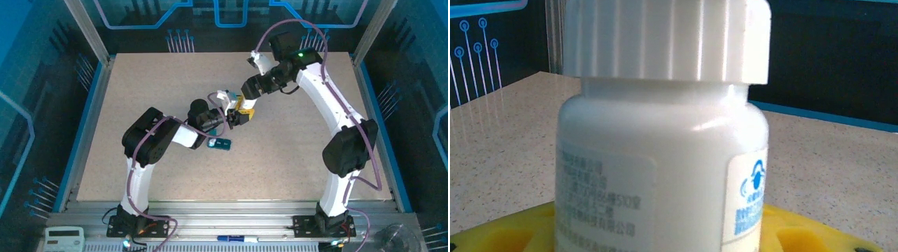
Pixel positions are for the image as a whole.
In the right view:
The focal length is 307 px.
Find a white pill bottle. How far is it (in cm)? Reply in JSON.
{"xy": [659, 173], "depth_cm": 4.6}
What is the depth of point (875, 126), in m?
0.548
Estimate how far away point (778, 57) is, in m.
0.576
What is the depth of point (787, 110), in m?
0.592
